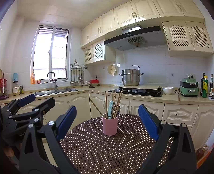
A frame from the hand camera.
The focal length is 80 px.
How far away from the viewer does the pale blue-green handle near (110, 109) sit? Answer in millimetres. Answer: 438 millimetres.
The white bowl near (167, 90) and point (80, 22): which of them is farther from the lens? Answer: Point (80, 22), it's more distant.
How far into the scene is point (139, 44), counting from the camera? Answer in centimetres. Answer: Point (139, 44) sits about 113.1 centimetres away.
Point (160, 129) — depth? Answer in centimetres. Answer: 6.6 centimetres or so.
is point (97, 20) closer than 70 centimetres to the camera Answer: No.
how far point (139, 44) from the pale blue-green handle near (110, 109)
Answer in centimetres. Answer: The distance is about 113.6 centimetres.
